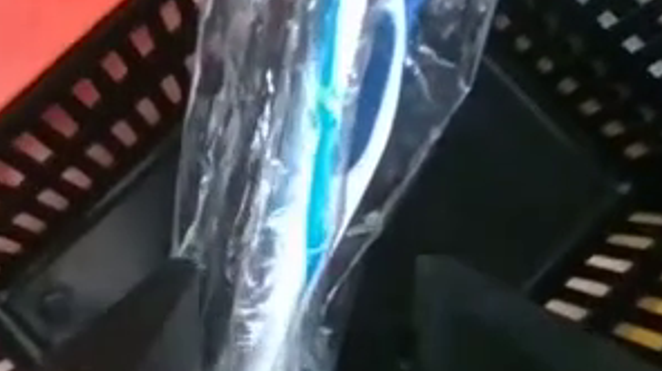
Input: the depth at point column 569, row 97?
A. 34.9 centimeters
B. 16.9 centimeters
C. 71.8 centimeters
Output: B.
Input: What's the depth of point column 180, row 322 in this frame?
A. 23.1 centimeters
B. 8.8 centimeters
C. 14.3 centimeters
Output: B.
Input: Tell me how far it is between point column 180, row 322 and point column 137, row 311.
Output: 0.7 centimeters.
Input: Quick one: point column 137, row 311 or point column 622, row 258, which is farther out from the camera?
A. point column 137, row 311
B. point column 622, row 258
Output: B.
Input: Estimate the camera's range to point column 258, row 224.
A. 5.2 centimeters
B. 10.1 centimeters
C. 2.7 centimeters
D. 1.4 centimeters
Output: B.
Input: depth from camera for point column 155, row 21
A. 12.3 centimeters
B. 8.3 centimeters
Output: A.
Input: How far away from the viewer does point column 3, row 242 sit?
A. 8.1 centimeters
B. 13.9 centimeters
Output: B.
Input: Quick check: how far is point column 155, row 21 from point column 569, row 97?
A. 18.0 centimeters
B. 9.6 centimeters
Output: B.
